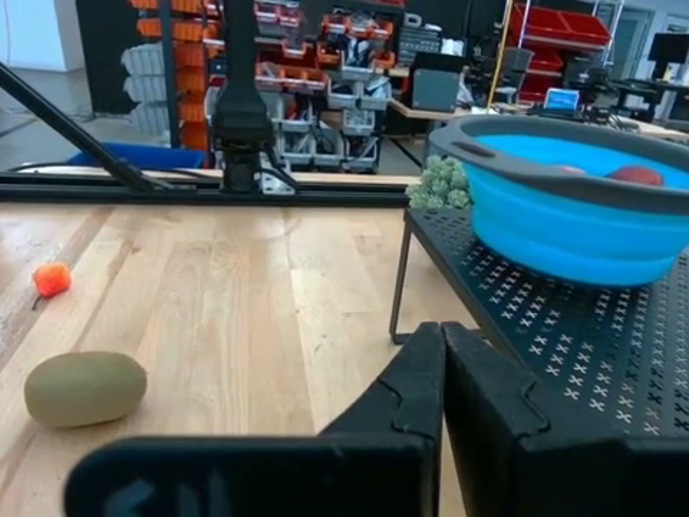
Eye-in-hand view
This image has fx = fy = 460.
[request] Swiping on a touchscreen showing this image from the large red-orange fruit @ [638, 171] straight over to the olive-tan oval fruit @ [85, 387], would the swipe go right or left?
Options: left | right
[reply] left
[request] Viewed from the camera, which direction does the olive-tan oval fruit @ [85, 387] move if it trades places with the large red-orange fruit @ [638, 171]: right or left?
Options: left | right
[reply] right
